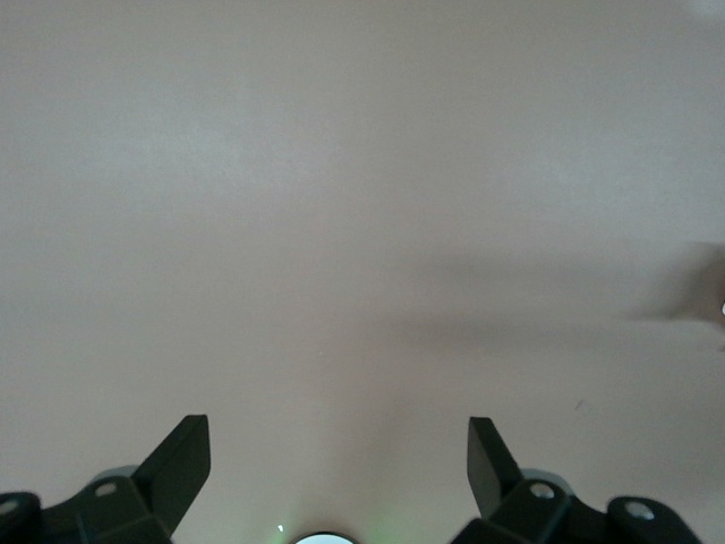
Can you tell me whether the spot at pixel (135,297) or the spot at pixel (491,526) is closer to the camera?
spot at pixel (491,526)

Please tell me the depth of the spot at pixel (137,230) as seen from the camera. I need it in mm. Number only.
626

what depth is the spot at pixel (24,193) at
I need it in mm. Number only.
612

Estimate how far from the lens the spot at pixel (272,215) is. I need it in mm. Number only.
627

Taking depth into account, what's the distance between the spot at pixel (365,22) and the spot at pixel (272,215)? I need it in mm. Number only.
290

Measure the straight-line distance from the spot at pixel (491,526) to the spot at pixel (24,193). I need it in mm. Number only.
748

